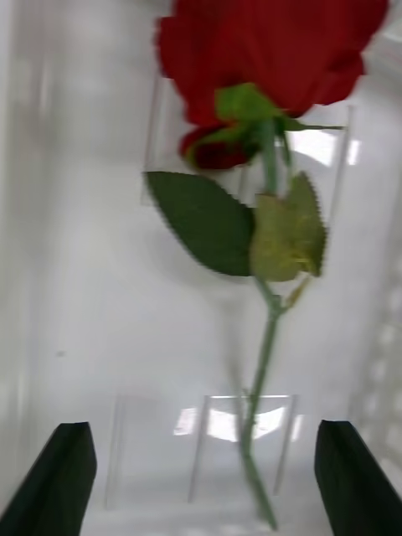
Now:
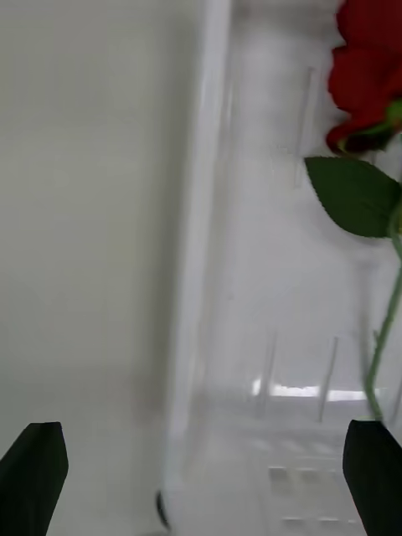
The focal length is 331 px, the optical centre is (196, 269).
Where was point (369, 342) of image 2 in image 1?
[243, 401]
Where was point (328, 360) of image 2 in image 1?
[196, 425]
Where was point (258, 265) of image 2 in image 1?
[95, 311]
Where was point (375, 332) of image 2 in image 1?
[250, 386]
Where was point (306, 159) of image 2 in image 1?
[149, 173]
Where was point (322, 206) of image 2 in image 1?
[175, 233]
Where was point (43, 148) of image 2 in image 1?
out of view
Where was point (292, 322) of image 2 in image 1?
[146, 381]
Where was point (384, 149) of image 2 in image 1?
[246, 165]
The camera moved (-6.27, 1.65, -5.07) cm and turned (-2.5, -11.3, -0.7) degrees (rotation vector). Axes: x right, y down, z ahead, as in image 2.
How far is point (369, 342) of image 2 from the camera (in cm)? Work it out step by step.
Match in image 1: (243, 401)
Lens distortion: small
With the camera's turn undone = (243, 401) rotated by (2.5, 11.3, 0.7) degrees = (309, 391)
Parallax in x = 309 - 369 = -60 px
Pixels from centre = 309 - 196 = 113 px
Depth = (focal length * move right - pixels from centre * move ahead) / parallax = (331 * (-6.27) - 113 * (-5.07)) / (-60) = (-2075.37 - (-572.91)) / (-60) = -1502.46 / (-60) = 25.0 cm
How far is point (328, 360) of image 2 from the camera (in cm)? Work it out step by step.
Match in image 1: (196, 425)
Lens distortion: small
With the camera's turn undone = (196, 425) rotated by (2.5, 11.3, 0.7) degrees = (260, 411)
Parallax in x = 260 - 328 = -68 px
Pixels from centre = 260 - 196 = 64 px
Depth = (focal length * move right - pixels from centre * move ahead) / parallax = (331 * (-6.27) - 64 * (-5.07)) / (-68) = (-2075.37 - (-324.48)) / (-68) = -1750.89 / (-68) = 25.7 cm
